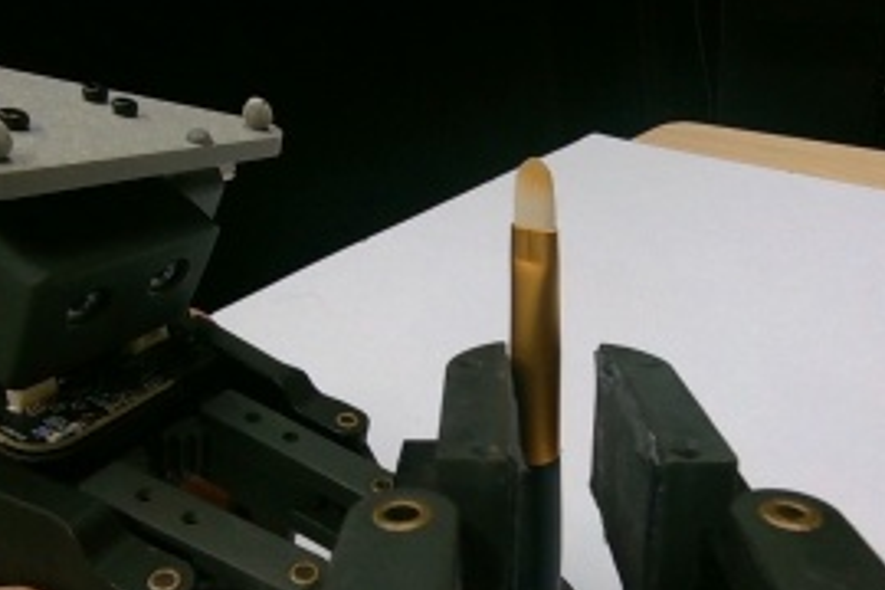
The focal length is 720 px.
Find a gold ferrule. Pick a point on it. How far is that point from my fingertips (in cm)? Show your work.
Where the fingertips would meet: pixel (546, 401), depth ≈ 11.2 cm
Gold ferrule: pixel (532, 244), depth ≈ 9.2 cm
Ahead = object depth - fingertip depth = 9.2 - 11.2 = -2.0 cm
Right of the fingertips ≈ -0.3 cm
Down from the fingertips ≈ -2.1 cm
Distance = √(ahead² + right² + down²) = √((-2.0)² + (-0.3)² + (-2.1)²) = 2.9 cm
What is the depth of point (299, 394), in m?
0.164
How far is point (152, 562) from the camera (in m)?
0.115
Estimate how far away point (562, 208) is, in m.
0.532
